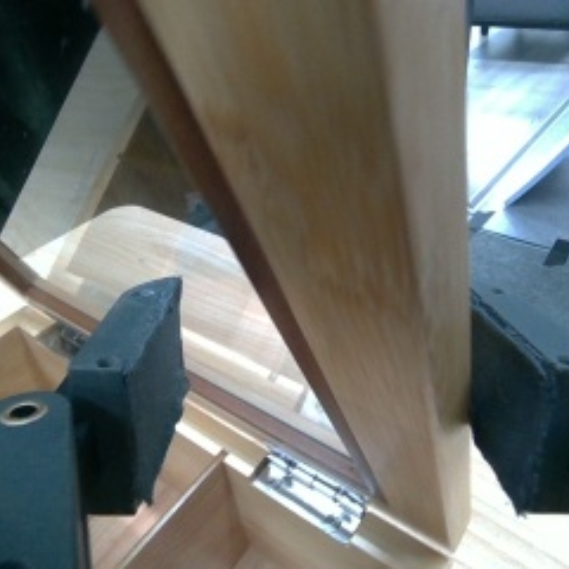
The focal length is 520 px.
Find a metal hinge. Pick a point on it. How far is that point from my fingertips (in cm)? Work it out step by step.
Where the fingertips would meet: pixel (312, 314), depth ≈ 11.2 cm
Metal hinge: pixel (325, 503), depth ≈ 16.6 cm
Forward = object depth - fingertip depth = 16.6 - 11.2 = 5.4 cm
Right of the fingertips ≈ 0.9 cm
Down from the fingertips ≈ 6.4 cm
Distance = √(forward² + right² + down²) = √(5.4² + 0.9² + 6.4²) = 8.4 cm
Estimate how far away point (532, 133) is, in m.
1.98
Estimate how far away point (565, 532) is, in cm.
21.9
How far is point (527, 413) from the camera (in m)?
0.08
